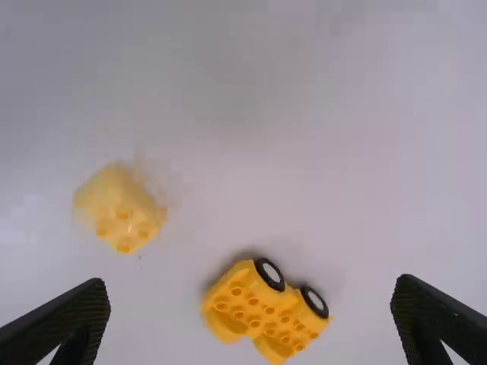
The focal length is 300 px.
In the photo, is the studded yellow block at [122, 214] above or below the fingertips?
Above.
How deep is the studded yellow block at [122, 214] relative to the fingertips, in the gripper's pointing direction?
0.072 m.
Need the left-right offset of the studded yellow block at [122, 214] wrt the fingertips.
0.072 m to the left.
